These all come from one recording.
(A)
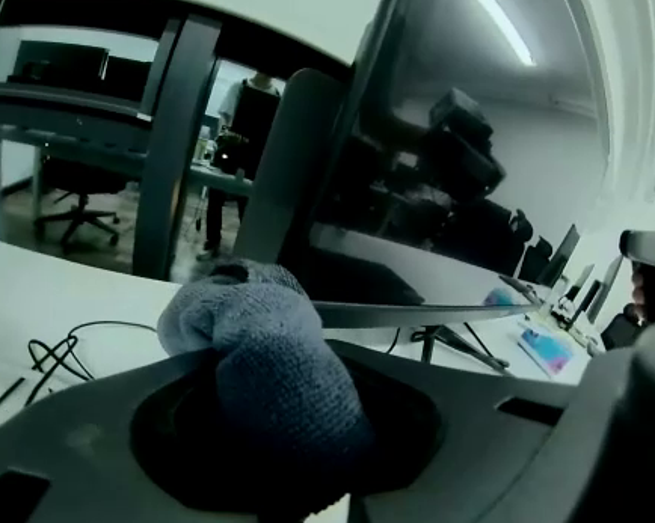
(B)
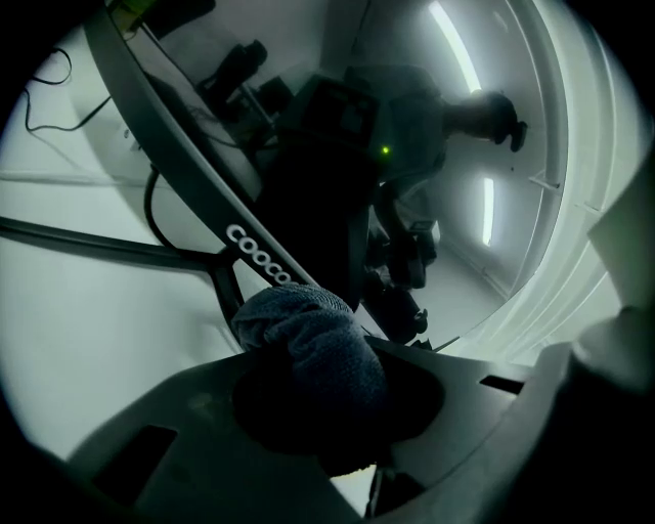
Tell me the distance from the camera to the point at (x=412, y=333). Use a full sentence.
Looking through the camera, the point at (x=412, y=333) is about 1136 mm away.

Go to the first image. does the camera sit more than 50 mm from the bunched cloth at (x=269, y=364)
Yes

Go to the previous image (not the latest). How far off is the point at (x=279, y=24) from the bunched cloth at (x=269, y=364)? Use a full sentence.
The direct distance between the bunched cloth at (x=269, y=364) and the point at (x=279, y=24) works out to 543 mm.

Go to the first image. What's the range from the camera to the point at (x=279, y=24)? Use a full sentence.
The range from the camera to the point at (x=279, y=24) is 297 mm.

